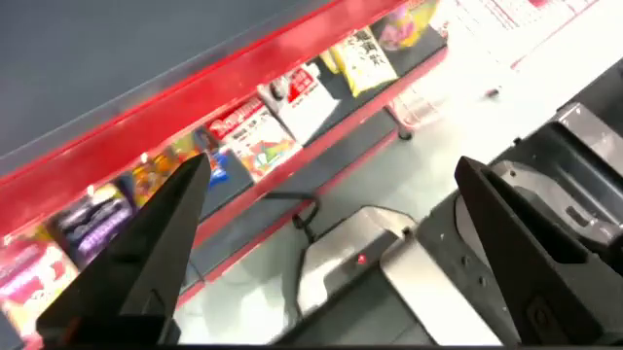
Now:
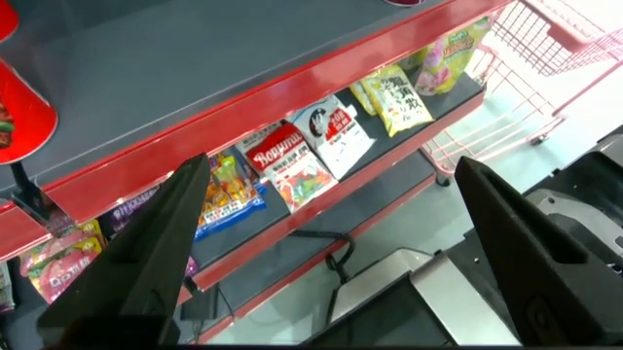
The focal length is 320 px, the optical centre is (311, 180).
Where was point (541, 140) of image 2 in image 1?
[498, 91]
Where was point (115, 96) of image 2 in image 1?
[25, 86]
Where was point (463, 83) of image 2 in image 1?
[428, 35]
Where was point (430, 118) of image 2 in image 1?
[395, 75]
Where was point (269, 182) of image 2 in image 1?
[229, 151]
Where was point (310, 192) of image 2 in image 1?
[273, 160]
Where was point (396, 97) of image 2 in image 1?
[360, 53]
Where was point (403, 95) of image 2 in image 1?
[367, 51]
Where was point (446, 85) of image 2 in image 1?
[410, 38]
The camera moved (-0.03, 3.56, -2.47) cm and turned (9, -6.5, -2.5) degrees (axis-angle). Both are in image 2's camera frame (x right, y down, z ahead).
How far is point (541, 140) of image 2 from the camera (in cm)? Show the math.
Same point in image 1: (498, 91)
Lens distortion: small
Without the rotation = (498, 91) rotated by (-9, 6.5, 2.5) degrees = (547, 148)
Shift in y = 148 − 140 = 8 px, too small to triangulate
Depth ≈ 148.8 cm
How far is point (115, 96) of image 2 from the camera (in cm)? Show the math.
Same point in image 1: (25, 86)
Lens distortion: small
Without the rotation = (25, 86) rotated by (-9, 6.5, 2.5) degrees = (95, 134)
Shift in y = 134 − 96 = 38 px
Pixels from centre = 134 − 180 = -46 px
Depth = (focal length × move down − pixels from centre × move ahead) / shift = (320 × 3.56 − (-46) × (-2.47)) / 38 = (1139.2 − 113.62) / 38 = 1025.58 / 38 = 27.0 cm
